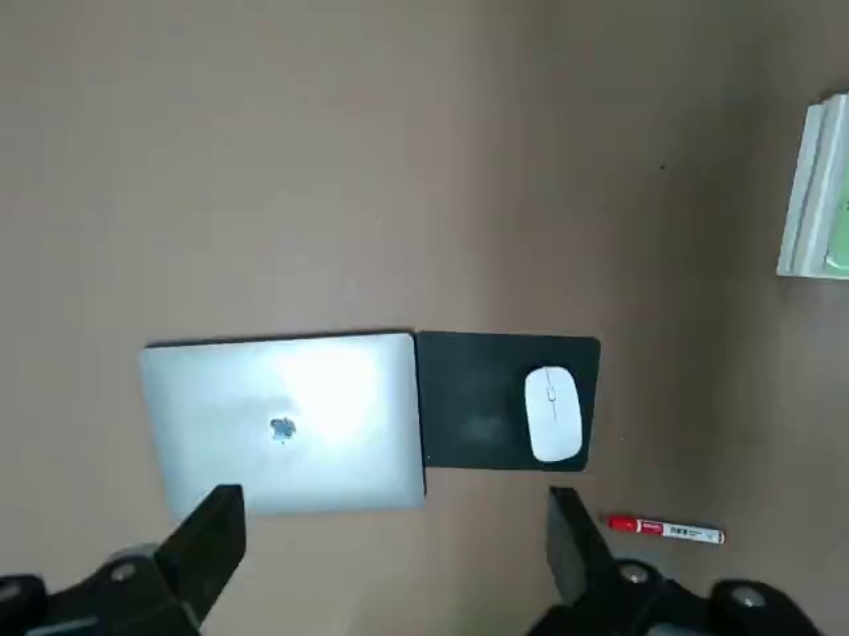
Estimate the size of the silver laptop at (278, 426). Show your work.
Actual span ≈ 30.3 cm
Opposite edges: (154, 434), (418, 419)
Apparent span = √((418 - 154)² + (434 - 419)²) = 264 px
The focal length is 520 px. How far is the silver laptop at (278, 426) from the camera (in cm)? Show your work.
Depth = focal length · actual span / apparent span = 520 · 30.3 / 264 = 59.7 cm
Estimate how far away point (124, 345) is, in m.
0.572
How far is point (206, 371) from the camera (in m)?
0.568
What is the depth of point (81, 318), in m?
0.566
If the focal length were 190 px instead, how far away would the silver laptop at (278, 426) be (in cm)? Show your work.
Depth = focal length · actual span / apparent span = 190 · 30.3 / 264 = 21.8 cm
